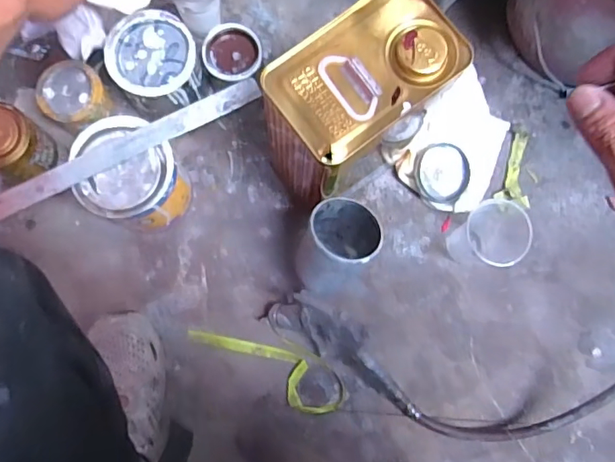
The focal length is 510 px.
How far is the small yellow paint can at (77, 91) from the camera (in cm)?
64.1
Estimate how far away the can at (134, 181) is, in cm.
59.6
